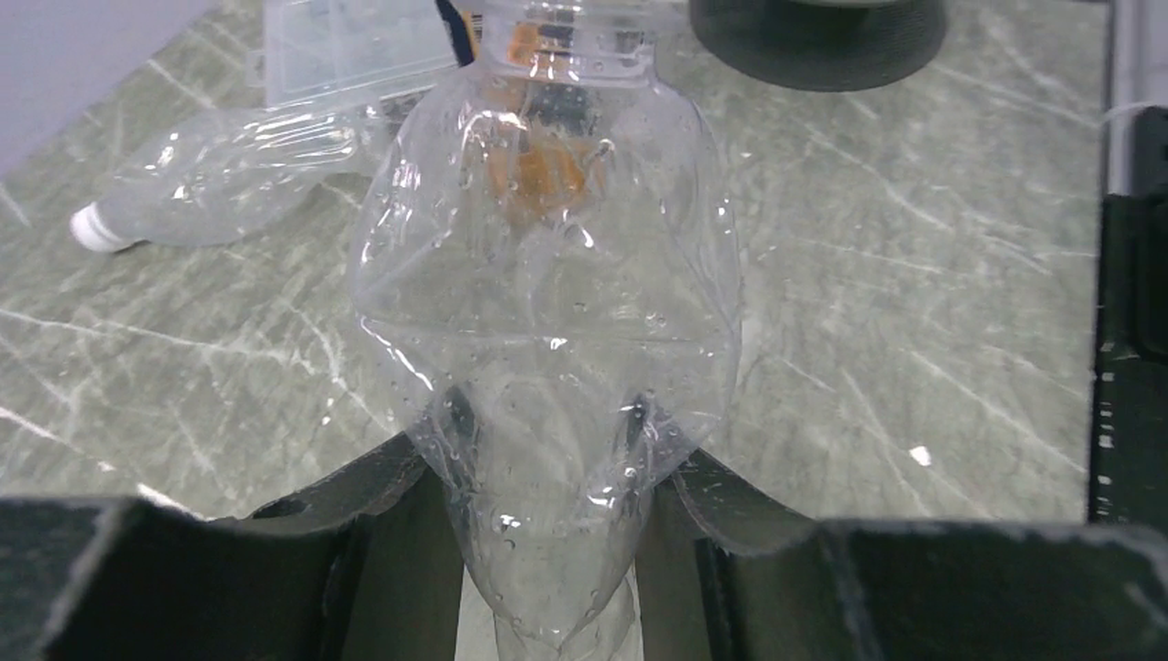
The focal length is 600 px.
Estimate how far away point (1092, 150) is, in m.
0.385
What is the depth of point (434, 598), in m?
0.097
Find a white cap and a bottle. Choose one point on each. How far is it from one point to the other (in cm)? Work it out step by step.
White cap: pixel (95, 237), depth ≈ 36.9 cm
Bottle: pixel (225, 172), depth ≈ 39.3 cm
Gap in the image plane ≈ 8.2 cm
Depth gap = 39.3 - 36.9 = 2.4 cm
Distance = √(gap in the image plane² + depth gap²) = √(8.2² + 2.4²) = 8.5 cm
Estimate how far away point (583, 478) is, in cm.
8.7
